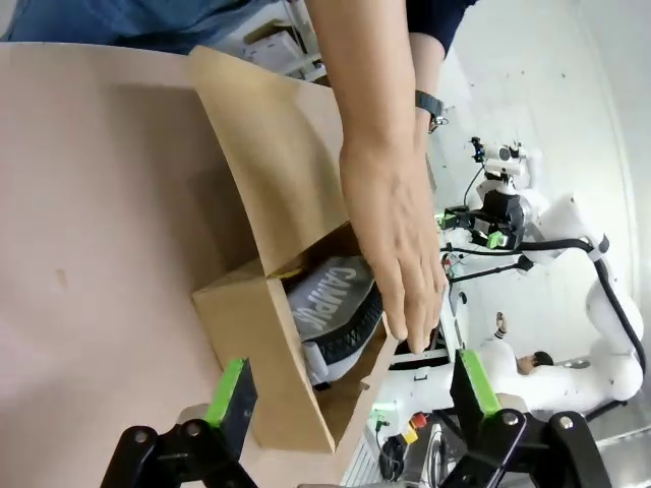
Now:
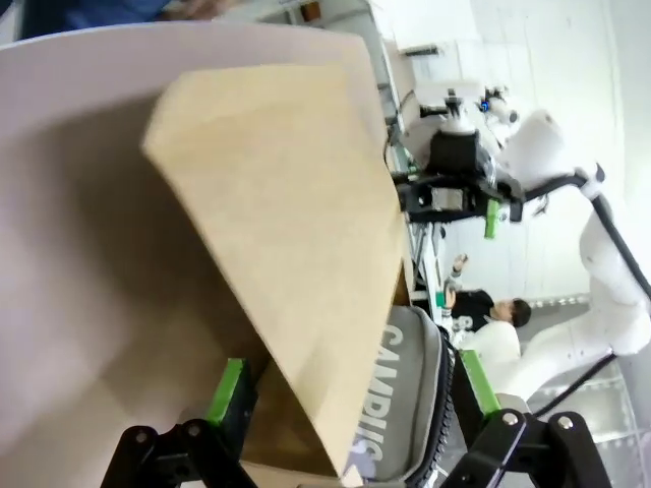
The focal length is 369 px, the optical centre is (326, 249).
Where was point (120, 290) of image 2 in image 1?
[157, 169]
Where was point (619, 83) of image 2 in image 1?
[621, 129]
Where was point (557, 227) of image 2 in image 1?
[578, 283]
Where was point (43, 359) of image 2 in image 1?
[109, 176]
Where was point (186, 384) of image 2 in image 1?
[184, 240]
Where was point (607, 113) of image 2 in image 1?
[613, 161]
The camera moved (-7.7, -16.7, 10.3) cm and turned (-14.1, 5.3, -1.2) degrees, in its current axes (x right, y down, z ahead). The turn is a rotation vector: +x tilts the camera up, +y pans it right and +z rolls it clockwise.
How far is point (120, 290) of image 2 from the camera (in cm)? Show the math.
In image 1: (157, 169)
Lens distortion: too large to triangulate
Depth by eye ≈ 16.0 cm
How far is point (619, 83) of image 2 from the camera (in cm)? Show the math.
In image 1: (621, 129)
Lens distortion: too large to triangulate
Depth by eye ≈ 209.7 cm
